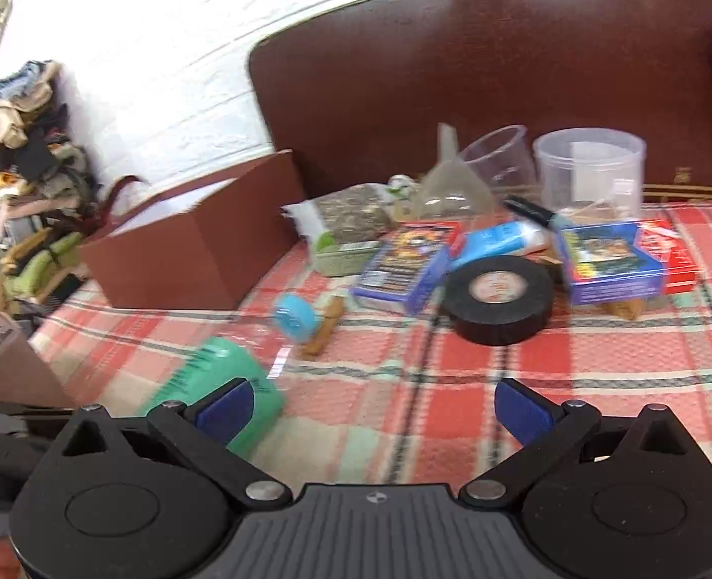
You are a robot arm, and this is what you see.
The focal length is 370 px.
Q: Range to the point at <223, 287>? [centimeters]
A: 34.4 centimeters.
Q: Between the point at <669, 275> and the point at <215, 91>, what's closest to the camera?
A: The point at <669, 275>.
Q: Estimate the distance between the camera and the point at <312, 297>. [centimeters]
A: 33.3 centimeters.
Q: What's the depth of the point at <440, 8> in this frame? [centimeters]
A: 28.1 centimeters.
